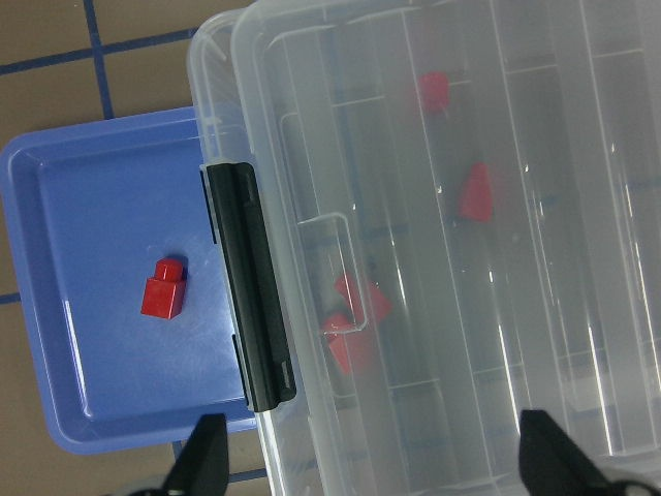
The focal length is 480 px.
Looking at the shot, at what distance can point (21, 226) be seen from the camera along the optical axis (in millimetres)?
481

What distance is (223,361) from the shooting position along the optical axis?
513mm

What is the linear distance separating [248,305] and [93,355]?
0.997 ft

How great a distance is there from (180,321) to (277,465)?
241 millimetres

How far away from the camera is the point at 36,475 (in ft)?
1.713

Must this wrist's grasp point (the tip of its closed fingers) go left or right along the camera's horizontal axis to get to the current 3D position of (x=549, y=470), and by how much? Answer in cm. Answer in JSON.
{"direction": "right", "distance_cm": 4.4}

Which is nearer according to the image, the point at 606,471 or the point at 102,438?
the point at 606,471

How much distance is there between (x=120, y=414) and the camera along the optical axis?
51.7cm

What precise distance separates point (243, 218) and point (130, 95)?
0.283 meters

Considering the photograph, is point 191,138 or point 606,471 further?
point 191,138

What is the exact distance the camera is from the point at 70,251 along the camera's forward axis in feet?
1.659

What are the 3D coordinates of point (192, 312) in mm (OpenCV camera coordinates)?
(-152, 70, 510)

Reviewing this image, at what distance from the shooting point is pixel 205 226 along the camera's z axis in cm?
50.4

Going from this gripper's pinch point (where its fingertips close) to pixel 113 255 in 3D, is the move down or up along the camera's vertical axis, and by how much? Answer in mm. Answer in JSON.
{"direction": "up", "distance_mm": 49}

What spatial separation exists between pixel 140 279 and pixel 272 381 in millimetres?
262

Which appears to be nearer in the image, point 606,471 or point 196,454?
point 196,454

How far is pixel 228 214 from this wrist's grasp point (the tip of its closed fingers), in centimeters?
18.0

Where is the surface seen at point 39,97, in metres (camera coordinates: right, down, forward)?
(-0.308, -0.156, 0.497)

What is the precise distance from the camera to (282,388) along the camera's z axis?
1.038 ft

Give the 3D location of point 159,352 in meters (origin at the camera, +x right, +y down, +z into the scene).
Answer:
(-0.188, 0.114, 0.513)

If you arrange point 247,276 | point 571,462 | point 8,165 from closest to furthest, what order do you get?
point 571,462, point 247,276, point 8,165

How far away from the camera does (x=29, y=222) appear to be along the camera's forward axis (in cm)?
48.8

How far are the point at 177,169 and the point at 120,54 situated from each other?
0.435 feet

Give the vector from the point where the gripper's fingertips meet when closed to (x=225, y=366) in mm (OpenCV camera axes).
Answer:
(-129, 70, 353)

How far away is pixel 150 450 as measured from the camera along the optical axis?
0.519 meters

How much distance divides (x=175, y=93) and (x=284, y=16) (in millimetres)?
217

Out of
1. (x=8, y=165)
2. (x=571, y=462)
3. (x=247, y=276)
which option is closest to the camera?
(x=571, y=462)
